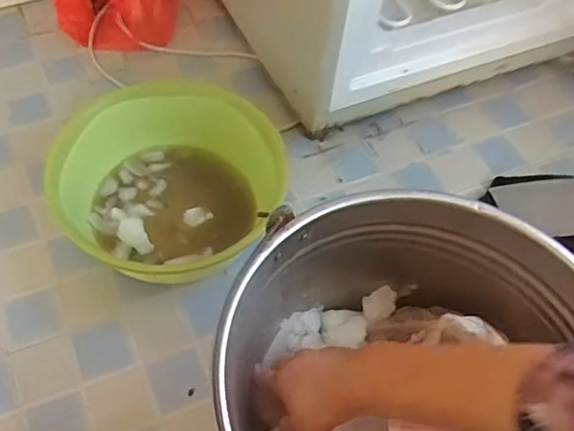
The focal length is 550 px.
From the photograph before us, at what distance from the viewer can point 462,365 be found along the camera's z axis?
1.161ft

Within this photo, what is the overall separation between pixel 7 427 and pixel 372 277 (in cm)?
45.1

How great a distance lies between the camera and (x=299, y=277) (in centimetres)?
53.7

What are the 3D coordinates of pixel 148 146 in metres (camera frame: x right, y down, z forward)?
(-0.210, -0.104, 0.821)

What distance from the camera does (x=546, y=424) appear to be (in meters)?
0.294

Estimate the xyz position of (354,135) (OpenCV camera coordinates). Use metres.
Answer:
(0.108, -0.129, 0.915)

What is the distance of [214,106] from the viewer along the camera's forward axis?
2.533 ft

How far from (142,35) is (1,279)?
49.6 centimetres

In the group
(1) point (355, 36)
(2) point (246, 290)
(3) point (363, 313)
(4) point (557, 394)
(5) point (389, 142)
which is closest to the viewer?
(4) point (557, 394)

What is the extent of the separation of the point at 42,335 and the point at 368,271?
0.417 meters

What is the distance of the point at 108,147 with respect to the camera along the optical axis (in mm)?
789

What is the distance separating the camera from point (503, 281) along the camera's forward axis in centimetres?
52.3

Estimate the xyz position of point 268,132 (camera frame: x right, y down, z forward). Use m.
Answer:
(-0.025, -0.112, 0.749)

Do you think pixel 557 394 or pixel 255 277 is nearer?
pixel 557 394

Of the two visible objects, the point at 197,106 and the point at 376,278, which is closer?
the point at 376,278

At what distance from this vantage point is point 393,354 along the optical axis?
0.380 metres

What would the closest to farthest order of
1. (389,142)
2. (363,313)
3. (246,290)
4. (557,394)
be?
(557,394) < (246,290) < (363,313) < (389,142)

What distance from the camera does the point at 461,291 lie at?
0.559m

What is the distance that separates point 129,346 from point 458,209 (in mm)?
431

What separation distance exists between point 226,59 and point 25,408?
2.140 feet

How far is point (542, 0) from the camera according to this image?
91.0 cm

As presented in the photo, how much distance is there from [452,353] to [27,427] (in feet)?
1.647
